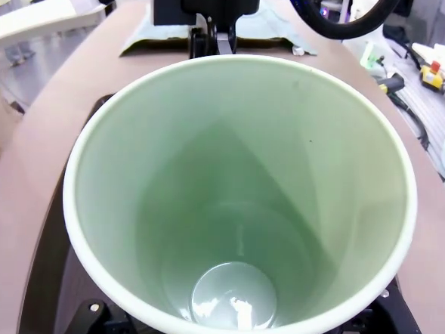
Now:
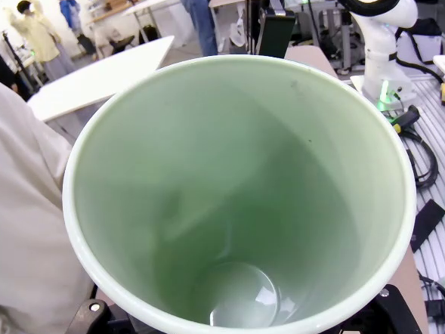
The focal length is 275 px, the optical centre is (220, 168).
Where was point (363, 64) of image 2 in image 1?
hidden
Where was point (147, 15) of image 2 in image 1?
out of view
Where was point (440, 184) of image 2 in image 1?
[432, 153]
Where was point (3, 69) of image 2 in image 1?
out of view
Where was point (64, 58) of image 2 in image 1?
[14, 7]
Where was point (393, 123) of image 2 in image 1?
[379, 82]
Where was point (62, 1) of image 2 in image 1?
out of view
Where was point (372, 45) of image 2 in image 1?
[361, 4]
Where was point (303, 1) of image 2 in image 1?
out of view
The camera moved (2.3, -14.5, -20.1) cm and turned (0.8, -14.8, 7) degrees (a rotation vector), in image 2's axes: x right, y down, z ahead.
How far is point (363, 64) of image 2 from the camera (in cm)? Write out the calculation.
Same point in image 1: hidden, so can't triangulate
Estimated depth ≈ 239.6 cm
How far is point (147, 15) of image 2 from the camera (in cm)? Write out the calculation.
Same point in image 1: out of view, so can't triangulate
Estimated depth ≈ 330.4 cm
